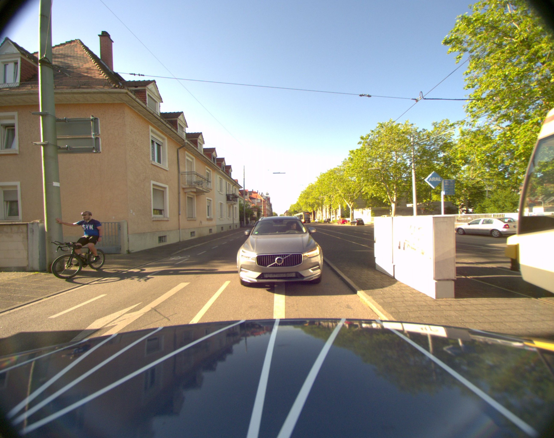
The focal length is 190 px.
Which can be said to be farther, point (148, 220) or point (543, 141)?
point (148, 220)

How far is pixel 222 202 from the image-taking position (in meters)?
24.6

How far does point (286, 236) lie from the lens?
20.2 feet

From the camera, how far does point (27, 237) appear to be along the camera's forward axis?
578cm

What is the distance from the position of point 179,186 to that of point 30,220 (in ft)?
23.1

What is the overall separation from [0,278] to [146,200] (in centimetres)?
580

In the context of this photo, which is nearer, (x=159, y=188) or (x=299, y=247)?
(x=299, y=247)

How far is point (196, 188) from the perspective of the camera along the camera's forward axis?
14.9 metres

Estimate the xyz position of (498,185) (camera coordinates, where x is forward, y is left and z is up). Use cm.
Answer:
(347, -393, 64)

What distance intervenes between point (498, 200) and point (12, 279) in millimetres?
11921

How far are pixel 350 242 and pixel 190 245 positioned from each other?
10.3 m

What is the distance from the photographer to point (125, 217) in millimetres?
9230

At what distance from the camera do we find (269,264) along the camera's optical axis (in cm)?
393

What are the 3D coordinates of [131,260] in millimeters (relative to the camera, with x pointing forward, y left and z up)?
(8528, 6443, -1705)

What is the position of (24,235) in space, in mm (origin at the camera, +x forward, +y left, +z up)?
(5761, 7518, -419)

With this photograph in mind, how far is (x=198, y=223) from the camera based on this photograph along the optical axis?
682 inches

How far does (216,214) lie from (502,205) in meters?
21.8

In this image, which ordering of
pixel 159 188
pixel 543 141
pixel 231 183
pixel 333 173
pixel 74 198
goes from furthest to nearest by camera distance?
pixel 333 173, pixel 231 183, pixel 159 188, pixel 74 198, pixel 543 141

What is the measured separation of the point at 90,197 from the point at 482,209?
37946mm

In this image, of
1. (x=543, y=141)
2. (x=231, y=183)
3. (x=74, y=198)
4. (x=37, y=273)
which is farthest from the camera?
(x=231, y=183)

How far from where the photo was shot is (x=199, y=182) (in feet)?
50.5

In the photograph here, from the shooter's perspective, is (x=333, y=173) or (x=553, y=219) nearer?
(x=553, y=219)

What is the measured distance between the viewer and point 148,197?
10792 mm
